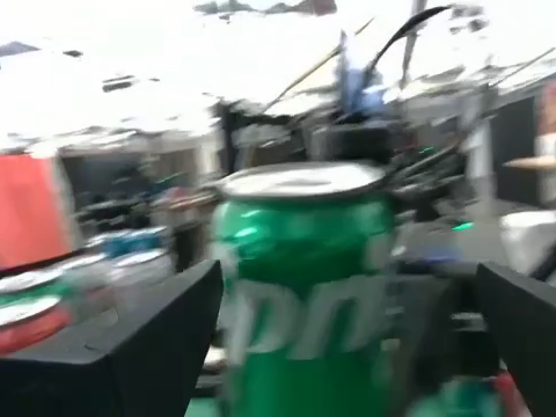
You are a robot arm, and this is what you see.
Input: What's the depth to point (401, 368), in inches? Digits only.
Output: 6.0
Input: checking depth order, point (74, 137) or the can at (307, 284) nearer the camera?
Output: can at (307, 284)
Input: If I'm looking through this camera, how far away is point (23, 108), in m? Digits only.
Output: 4.212
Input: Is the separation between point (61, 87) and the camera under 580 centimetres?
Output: yep
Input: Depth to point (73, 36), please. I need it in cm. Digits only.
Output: 343.1
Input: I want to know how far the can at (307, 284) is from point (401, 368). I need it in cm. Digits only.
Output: 6.5
